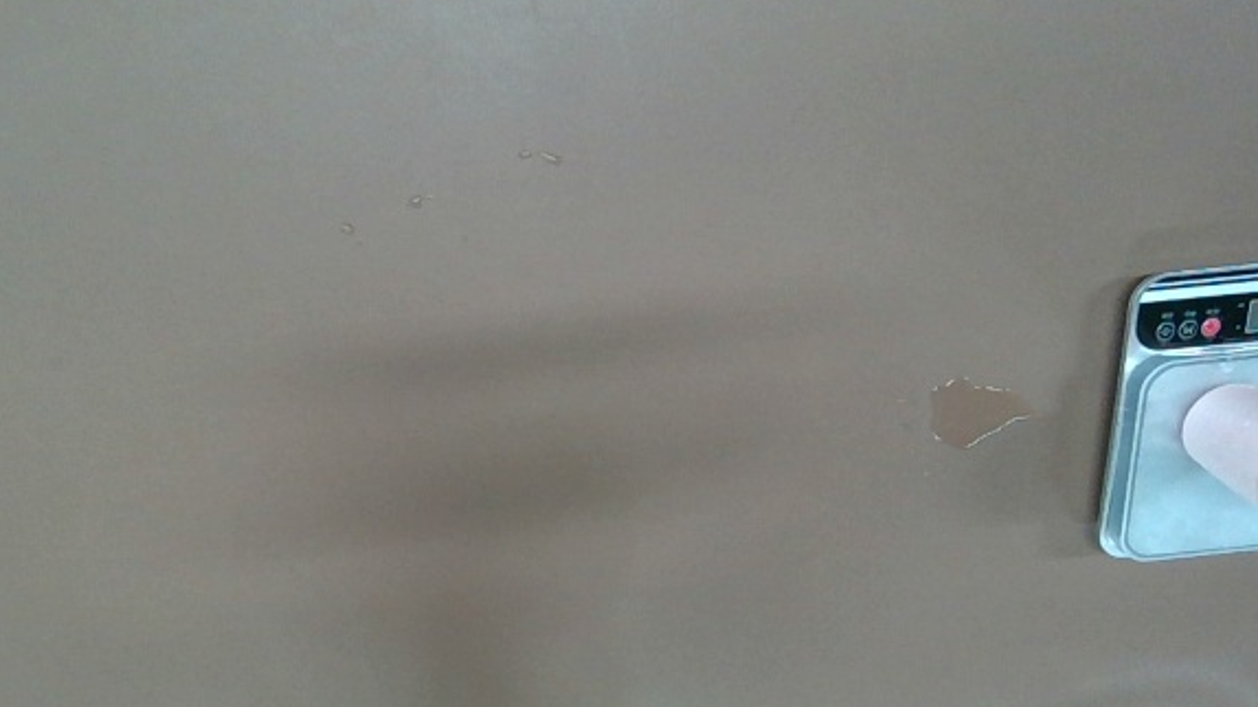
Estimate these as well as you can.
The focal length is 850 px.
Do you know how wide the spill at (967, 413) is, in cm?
5.5
